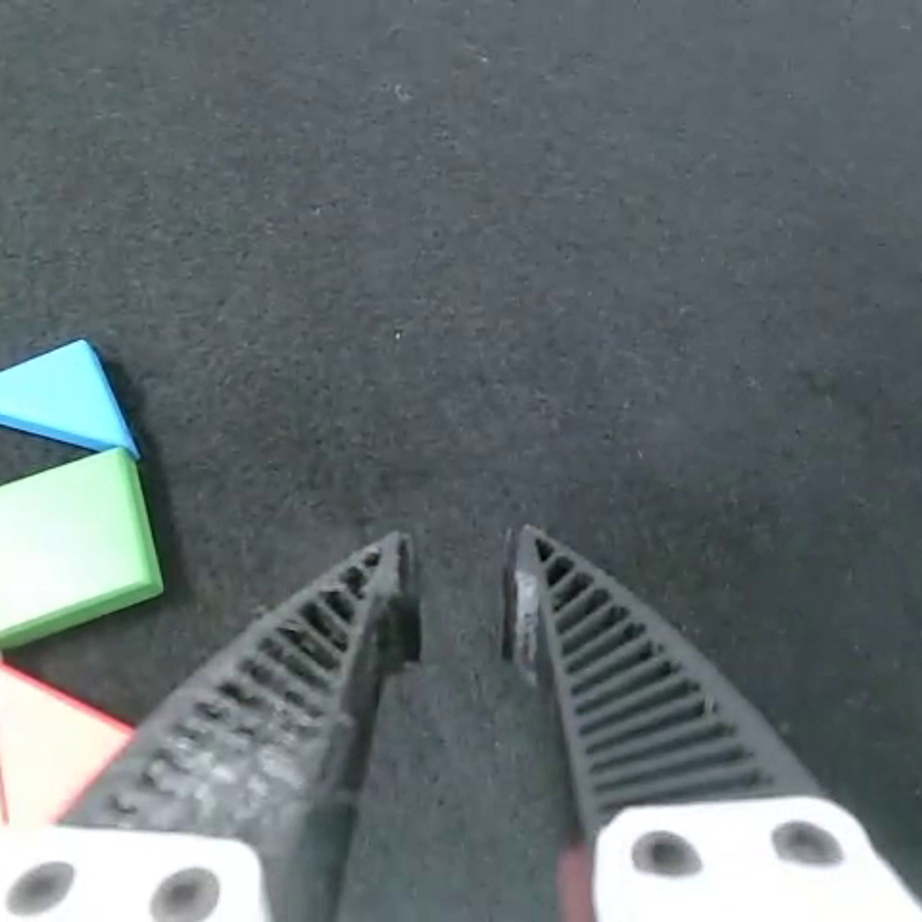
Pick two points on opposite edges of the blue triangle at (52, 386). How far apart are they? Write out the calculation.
Actual size: about 2.2 cm
Endpoints: (40, 434), (63, 345)
Apparent size = sqrt((63 - 40)^2 + (434 - 345)^2) = 92 px
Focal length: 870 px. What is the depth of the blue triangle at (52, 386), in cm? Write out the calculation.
Distance = focal length * actual size / apparent size = 870 * 2.2 / 92 = 20.8 cm
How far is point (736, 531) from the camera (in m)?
0.19
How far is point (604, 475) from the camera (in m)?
0.20
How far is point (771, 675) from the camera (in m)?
0.17
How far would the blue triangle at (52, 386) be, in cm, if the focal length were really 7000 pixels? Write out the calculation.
Distance = focal length * actual size / apparent size = 7000 * 2.2 / 92 = 167.4 cm
